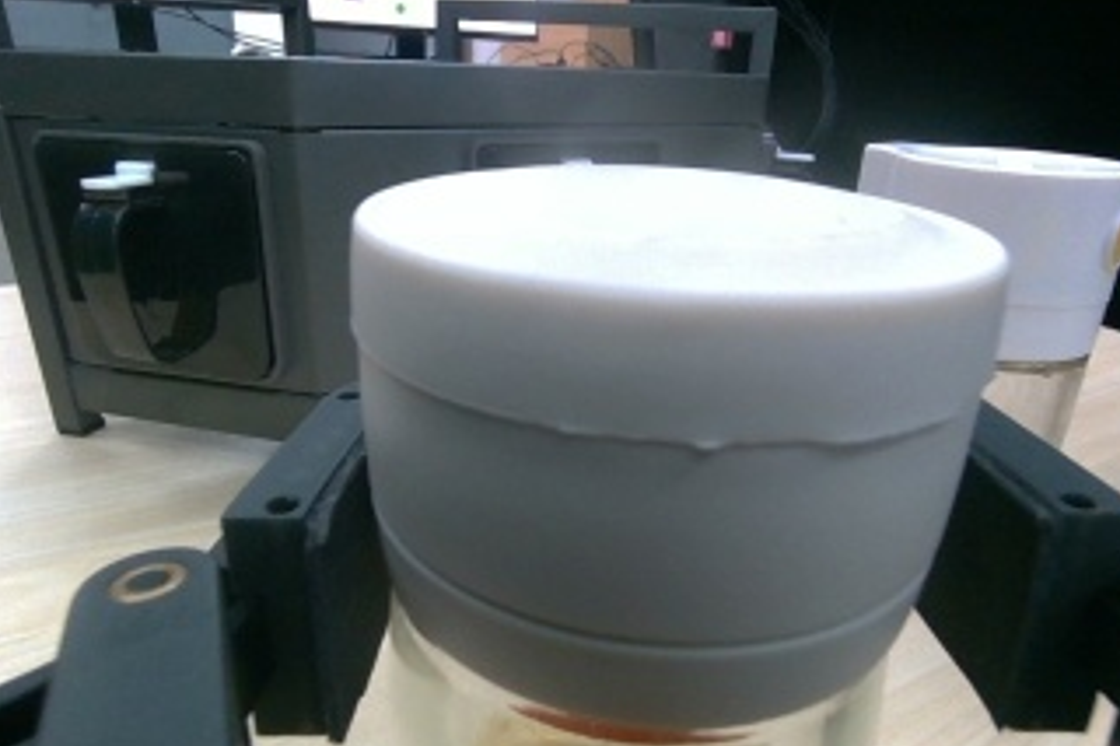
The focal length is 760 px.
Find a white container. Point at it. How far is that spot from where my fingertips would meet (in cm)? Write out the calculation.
Where the fingertips would meet: pixel (635, 427), depth ≈ 11.4 cm
White container: pixel (677, 348), depth ≈ 5.2 cm
Forward = object depth - fingertip depth = 5.2 - 11.4 = -6.2 cm
Right of the fingertips ≈ -0.2 cm
Down from the fingertips ≈ -0.9 cm
Straight-line distance = √(forward² + right² + down²) = √((-6.2)² + (-0.2)² + (-0.9)²) = 6.3 cm
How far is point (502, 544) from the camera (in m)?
0.06
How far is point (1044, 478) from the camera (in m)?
0.07
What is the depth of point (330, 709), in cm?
7.4
